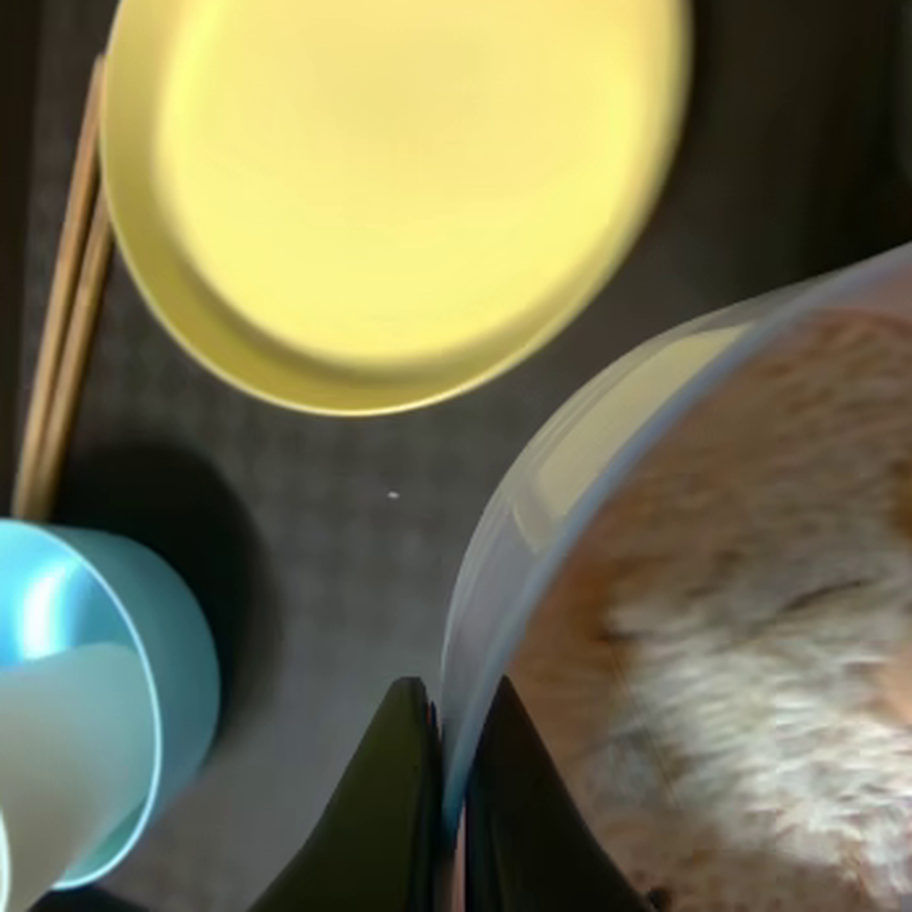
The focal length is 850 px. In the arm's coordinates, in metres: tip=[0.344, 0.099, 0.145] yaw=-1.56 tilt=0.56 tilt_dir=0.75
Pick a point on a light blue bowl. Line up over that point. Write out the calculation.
Light blue bowl: at (19, 589)
Going straight down, the gripper lands at: (650, 551)
Offset right in the picture ≈ -0.228 m
Offset up in the picture ≈ -0.028 m
Picture right, in the arm's axes = (cos(yaw), sin(yaw)) = (cos(-1.56), sin(-1.56)) = (0.011, -1.000)
Picture up, in the arm's axes = (-sin(yaw), cos(yaw)) = (1.000, 0.011)
Move = offset right × picture right + offset up × picture up = -0.228 × (0.011, -1.000) + (-0.028) × (1.000, 0.011) = (-0.031, 0.228) m
Target = tip + move = (0.344, 0.099) + (-0.031, 0.228) = (0.313, 0.327) m
Distance to move = √((-0.031)² + 0.228²) = 0.230 m
Already lined up (within 0.02 m)? 0.230 ≥ 0.02, so no
